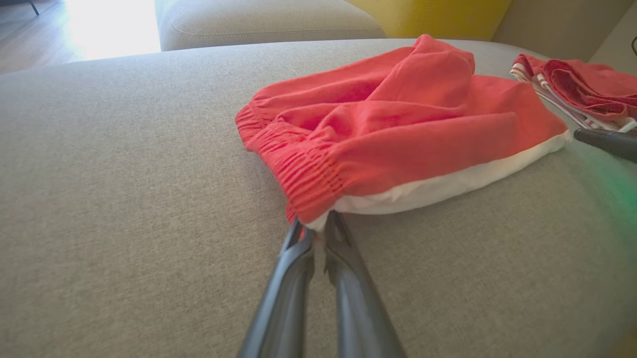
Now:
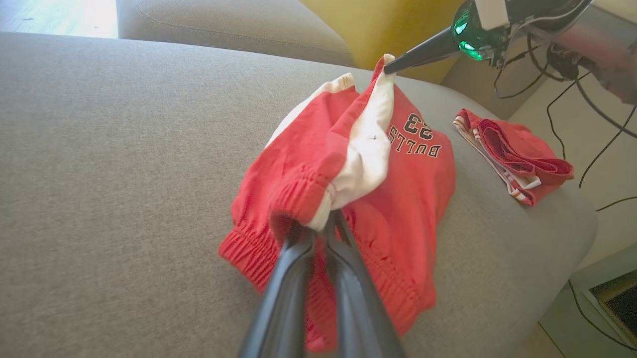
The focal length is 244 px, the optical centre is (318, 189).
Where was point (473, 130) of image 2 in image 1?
[536, 76]
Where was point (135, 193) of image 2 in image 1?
[164, 175]
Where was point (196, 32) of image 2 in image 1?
[226, 37]
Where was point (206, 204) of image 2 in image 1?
[232, 180]
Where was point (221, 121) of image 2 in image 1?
[245, 103]
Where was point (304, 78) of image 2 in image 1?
[329, 53]
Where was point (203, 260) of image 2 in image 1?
[230, 233]
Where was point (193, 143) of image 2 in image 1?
[219, 126]
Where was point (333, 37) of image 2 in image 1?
[361, 16]
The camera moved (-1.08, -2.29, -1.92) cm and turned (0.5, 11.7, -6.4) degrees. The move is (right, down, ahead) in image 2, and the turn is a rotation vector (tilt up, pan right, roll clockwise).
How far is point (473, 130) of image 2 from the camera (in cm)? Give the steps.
In image 1: (536, 76)
Lens distortion: too large to triangulate
Depth ≈ 37.7 cm
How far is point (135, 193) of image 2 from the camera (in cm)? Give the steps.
In image 1: (164, 175)
Lens distortion: small
Without the rotation = (164, 175) rotated by (-0.5, -11.7, 6.4) degrees = (86, 152)
Parallax in x = 86 - 135 = -49 px
Pixels from centre = 86 - 318 = -232 px
Depth = (focal length × move right - pixels from centre × move ahead) / parallax = (244 × (-1.08) - (-232) × (-1.92)) / (-49) = (-263.52 - 445.44) / (-49) = -708.96 / (-49) = 14.5 cm
